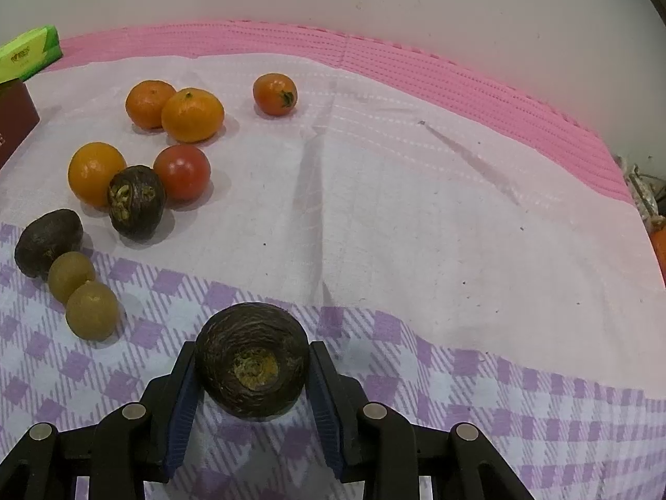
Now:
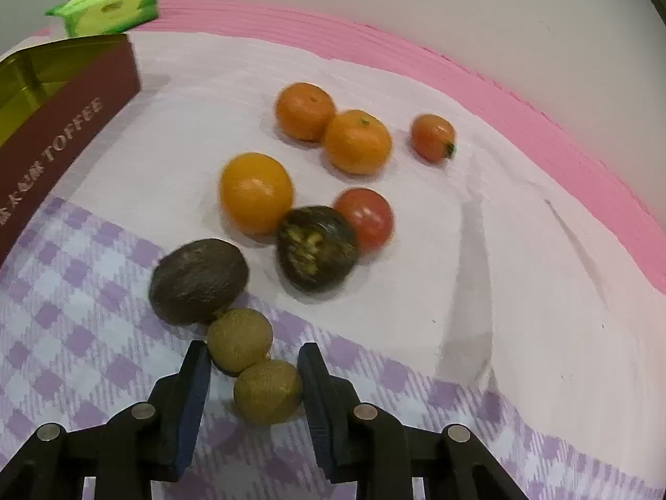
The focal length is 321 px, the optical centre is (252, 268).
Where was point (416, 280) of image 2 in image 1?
[245, 212]
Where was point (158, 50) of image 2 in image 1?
[56, 86]
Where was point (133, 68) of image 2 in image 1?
[30, 104]
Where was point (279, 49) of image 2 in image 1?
[153, 60]
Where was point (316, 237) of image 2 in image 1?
[124, 188]
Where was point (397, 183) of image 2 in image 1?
[237, 141]
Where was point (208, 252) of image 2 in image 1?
[45, 216]
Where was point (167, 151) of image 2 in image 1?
[50, 163]
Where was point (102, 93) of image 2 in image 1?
[4, 129]
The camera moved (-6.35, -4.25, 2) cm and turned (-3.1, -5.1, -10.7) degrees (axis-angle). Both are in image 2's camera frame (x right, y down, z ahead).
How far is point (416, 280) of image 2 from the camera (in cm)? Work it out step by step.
Match in image 1: (245, 212)
Lens distortion: too large to triangulate
Depth ~ 14.3 cm
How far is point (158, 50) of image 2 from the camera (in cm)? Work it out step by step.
Match in image 1: (56, 86)
Lens distortion: too large to triangulate
Depth ~ 26.1 cm
